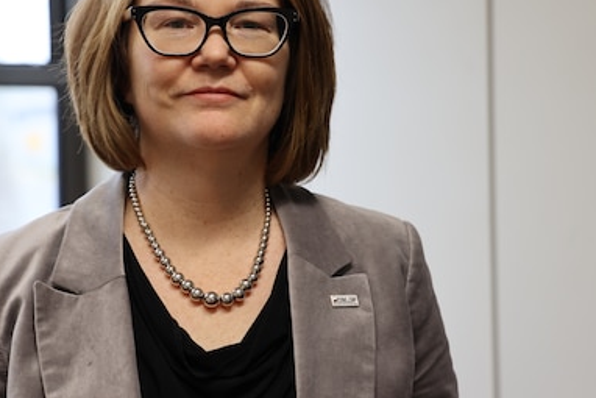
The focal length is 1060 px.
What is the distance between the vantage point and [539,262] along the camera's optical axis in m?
2.64

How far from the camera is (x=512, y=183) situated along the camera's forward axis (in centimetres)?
265

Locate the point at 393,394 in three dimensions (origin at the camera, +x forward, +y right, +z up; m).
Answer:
(1.29, 0.12, -0.24)

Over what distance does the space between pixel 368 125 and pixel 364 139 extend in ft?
0.13

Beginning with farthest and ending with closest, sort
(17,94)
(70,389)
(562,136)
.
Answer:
(17,94) > (562,136) > (70,389)

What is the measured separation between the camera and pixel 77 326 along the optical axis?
1.24m

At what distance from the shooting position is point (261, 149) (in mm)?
1407

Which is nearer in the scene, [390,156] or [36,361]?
[36,361]

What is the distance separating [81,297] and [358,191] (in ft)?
5.24

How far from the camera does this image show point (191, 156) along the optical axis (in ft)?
4.30

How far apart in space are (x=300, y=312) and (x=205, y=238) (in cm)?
16

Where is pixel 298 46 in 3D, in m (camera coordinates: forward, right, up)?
(1.35, 0.00, 0.20)

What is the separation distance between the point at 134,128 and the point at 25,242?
20 centimetres

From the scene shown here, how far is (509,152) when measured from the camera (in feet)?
8.71

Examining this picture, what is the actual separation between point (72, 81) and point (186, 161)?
0.21 metres

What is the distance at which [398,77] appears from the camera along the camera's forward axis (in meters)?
2.73

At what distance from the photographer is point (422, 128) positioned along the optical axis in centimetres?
272

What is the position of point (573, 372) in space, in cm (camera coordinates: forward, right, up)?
(262, 69, -43)

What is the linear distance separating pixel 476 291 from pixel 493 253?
0.11 meters

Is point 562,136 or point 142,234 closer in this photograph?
point 142,234

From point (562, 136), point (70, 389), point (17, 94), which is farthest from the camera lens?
point (17, 94)

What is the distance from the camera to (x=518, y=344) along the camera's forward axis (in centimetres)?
267

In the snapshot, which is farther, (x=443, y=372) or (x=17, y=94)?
(x=17, y=94)
